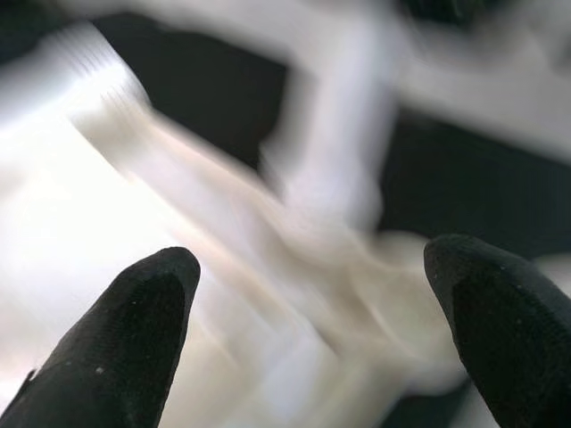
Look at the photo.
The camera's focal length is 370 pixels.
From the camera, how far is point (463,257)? around 0.083 meters
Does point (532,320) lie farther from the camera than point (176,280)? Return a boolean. false
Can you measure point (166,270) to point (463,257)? around 0.067 meters
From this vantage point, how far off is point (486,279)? around 0.075 meters
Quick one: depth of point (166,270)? around 0.083 meters
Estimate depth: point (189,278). around 0.094 meters
